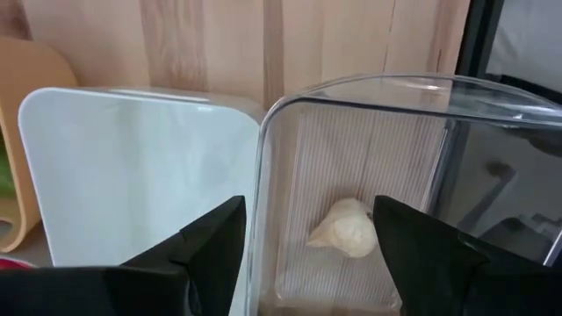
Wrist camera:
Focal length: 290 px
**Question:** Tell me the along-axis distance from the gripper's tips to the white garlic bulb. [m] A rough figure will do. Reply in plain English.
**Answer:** 0.10 m.

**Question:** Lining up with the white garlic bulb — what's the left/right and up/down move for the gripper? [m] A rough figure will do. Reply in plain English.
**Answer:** Move 0.04 m right and 0.07 m down to align with the white garlic bulb.

